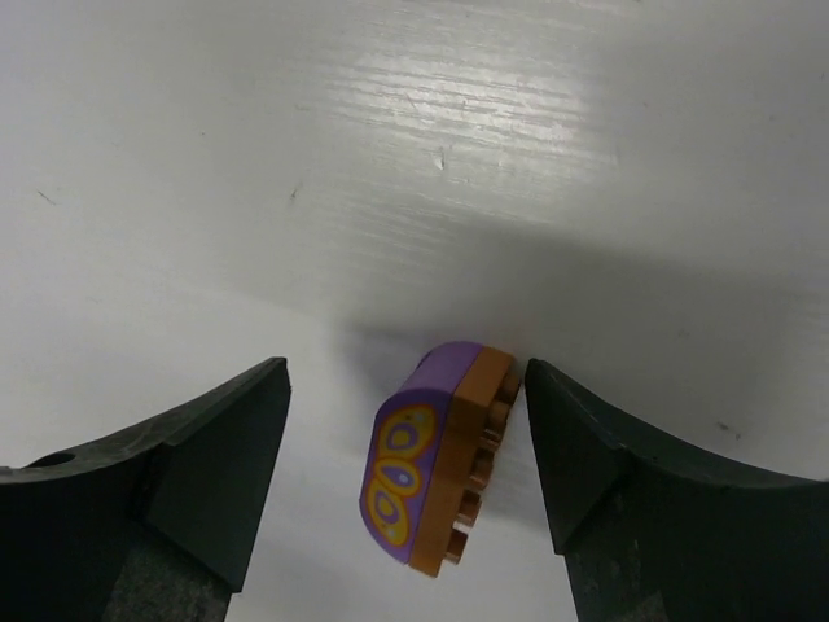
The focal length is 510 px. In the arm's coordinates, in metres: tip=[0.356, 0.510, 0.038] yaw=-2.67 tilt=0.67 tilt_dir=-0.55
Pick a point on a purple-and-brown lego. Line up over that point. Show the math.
Purple-and-brown lego: pixel (434, 460)
Where the gripper would land: (405, 372)
Offset right in the picture ≈ 0.016 m
Offset up in the picture ≈ -0.014 m
Picture right, in the arm's axes = (cos(yaw), sin(yaw)) = (cos(-2.67), sin(-2.67)) = (-0.891, -0.454)
Picture up, in the arm's axes = (-sin(yaw), cos(yaw)) = (0.454, -0.891)
Move = offset right * picture right + offset up * picture up = 0.016 * (-0.891, -0.454) + (-0.014) * (0.454, -0.891) = (-0.021, 0.005) m
Target = tip + move = (0.356, 0.510) + (-0.021, 0.005) = (0.335, 0.515) m
Length of the move = sqrt((-0.021)^2 + 0.005^2) = 0.022 m
Lined up to begin with (within 0.02 m)? 0.022 >= 0.02, so no
